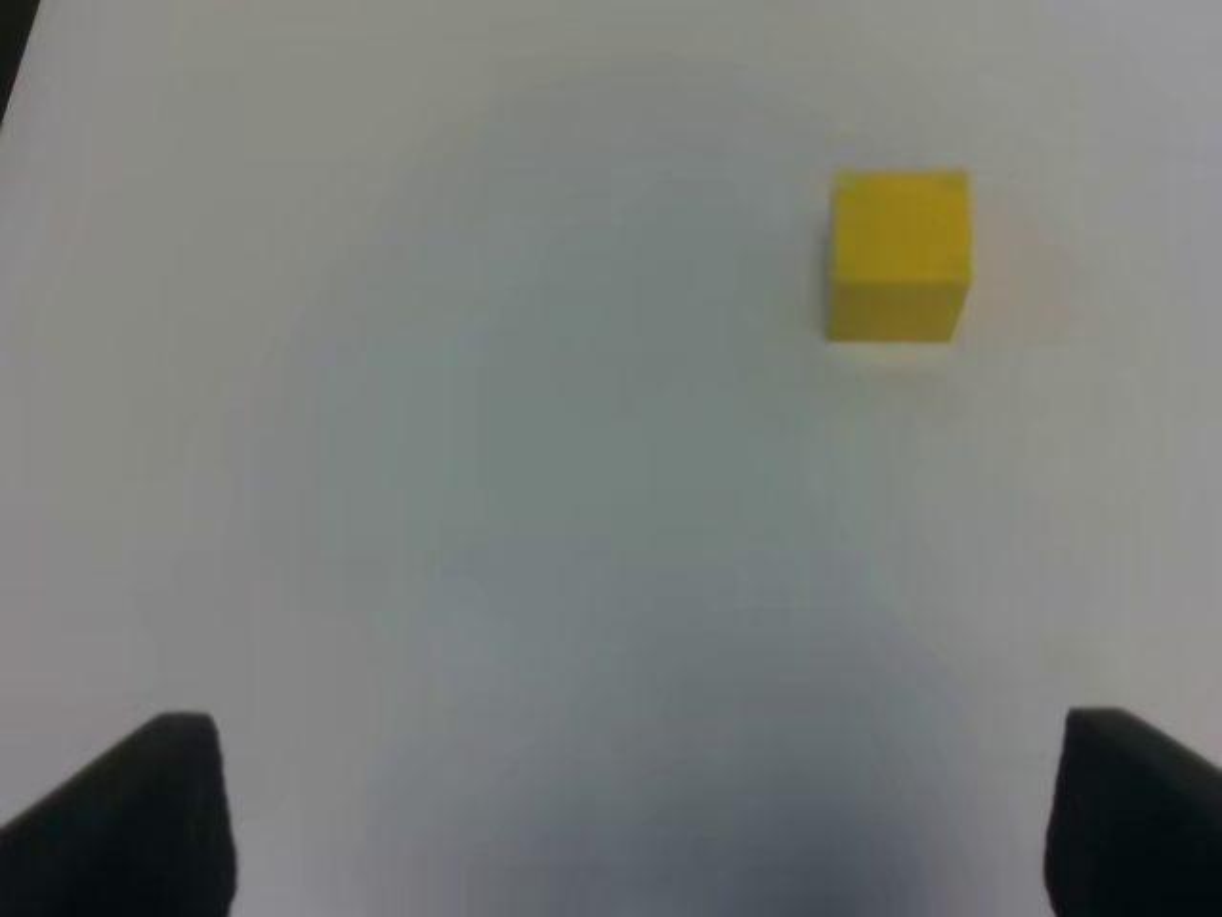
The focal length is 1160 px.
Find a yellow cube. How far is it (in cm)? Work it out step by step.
Location: (898, 255)
Edge pixels: (899, 170), (899, 341)
Span in the image = 341 - 170 = 171 px
Real span ≈ 5.4 cm
Distance from the camera = focal length * real span / span in the image = 1160 * 5.4 / 171 = 36.6 cm
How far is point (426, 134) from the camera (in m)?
0.443
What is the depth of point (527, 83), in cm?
45.0
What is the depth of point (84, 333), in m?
0.417
